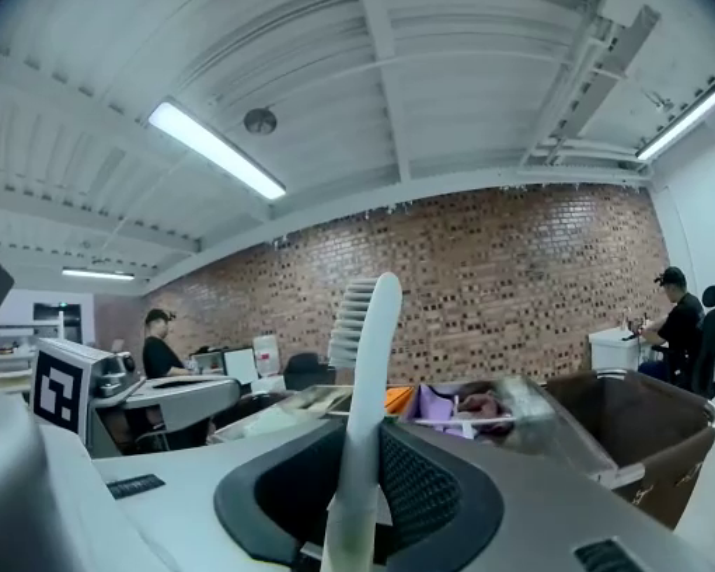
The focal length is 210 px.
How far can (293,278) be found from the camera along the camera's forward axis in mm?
3300

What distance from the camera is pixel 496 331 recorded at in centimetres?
237.7

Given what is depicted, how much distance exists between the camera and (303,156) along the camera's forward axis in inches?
105.01

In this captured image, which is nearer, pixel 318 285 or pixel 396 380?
pixel 396 380

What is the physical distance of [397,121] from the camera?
2028mm

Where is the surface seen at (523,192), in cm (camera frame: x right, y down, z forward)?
(234.5, -140.5, 255.5)

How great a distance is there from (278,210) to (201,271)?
87.51 inches

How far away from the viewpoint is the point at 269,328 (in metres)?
3.27

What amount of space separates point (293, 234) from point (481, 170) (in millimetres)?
3029

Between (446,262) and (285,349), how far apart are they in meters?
2.68

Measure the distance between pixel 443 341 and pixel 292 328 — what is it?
2.21 meters

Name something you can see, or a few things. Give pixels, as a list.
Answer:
- toothbrush (369,372)

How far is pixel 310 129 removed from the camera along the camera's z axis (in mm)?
2278

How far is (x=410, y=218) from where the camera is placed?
2.94 meters

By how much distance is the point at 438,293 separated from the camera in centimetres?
265.8

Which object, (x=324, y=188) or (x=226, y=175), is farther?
(x=324, y=188)

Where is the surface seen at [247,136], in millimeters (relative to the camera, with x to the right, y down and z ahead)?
(-1265, -1795, 2150)

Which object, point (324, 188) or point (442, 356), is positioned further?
point (324, 188)
